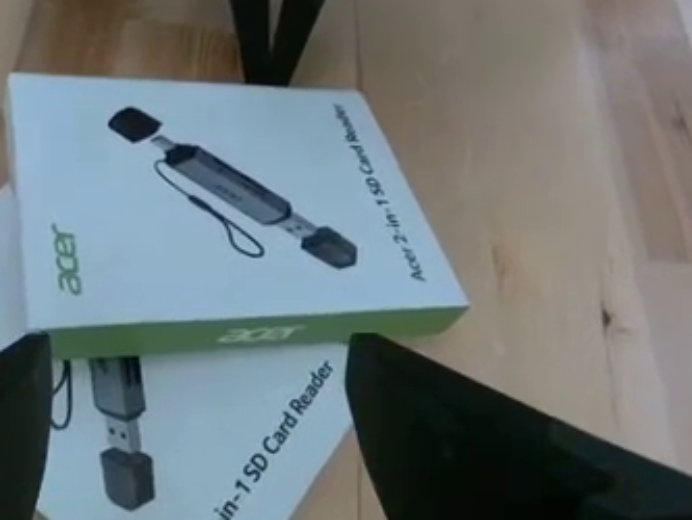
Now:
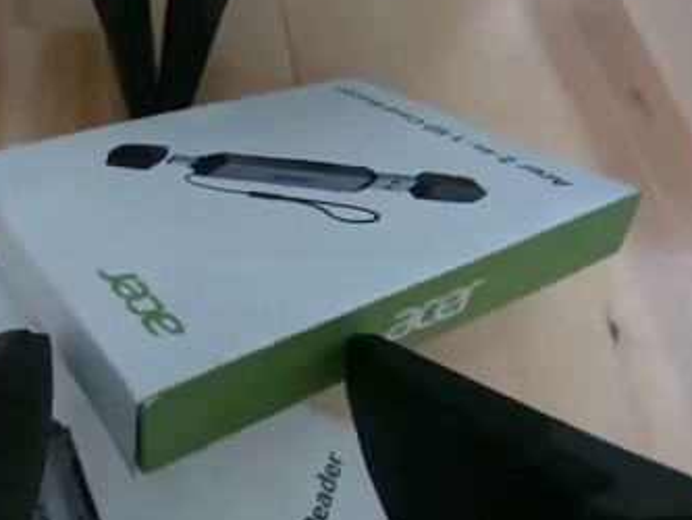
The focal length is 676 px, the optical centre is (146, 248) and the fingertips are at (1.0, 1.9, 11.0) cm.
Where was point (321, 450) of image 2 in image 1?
[314, 355]
